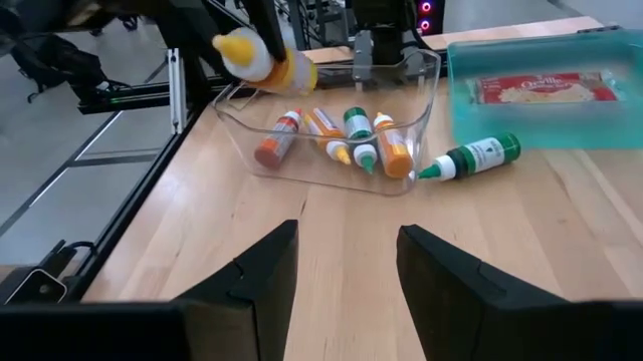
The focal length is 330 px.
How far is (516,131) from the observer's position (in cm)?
38.9

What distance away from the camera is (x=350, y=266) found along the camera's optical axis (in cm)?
32.4

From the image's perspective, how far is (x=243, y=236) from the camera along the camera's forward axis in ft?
1.23

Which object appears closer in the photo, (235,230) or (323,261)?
(323,261)

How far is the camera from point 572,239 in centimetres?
30.6

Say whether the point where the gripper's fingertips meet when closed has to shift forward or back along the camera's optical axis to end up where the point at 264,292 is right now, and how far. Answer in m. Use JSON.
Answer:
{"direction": "back", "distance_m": 0.047}

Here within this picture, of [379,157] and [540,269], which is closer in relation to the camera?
[540,269]

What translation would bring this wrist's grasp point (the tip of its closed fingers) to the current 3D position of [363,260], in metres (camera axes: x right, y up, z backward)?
(0.032, -0.063, -0.217)

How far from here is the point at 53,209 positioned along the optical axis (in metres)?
1.84

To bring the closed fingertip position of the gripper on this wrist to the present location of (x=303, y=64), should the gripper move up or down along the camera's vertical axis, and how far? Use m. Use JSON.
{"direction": "up", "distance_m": 0.092}

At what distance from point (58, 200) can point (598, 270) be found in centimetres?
239.7

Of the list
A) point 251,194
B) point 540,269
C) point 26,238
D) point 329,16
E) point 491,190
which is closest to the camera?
point 540,269

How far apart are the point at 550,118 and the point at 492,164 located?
82 mm

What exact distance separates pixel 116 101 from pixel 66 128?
8.035 ft

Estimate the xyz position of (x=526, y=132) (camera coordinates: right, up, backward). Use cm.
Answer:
(24.6, 5.5, -38.6)

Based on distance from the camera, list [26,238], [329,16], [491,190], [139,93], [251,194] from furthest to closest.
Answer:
[329,16] > [26,238] > [139,93] > [251,194] > [491,190]

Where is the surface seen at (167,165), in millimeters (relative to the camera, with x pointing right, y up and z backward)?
(-243, 21, -516)

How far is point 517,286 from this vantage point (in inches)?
2.51

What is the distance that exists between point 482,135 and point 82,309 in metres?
0.44

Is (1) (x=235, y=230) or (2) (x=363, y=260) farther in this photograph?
(1) (x=235, y=230)

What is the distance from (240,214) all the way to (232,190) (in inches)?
1.96

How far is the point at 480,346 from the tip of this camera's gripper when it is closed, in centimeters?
5.4

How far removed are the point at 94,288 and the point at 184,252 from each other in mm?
100

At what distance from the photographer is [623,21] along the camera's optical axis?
7.860 feet

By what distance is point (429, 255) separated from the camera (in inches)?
3.13

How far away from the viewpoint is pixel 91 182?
197.5 cm

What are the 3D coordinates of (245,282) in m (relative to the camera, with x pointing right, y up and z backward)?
(-0.015, -0.020, -0.064)
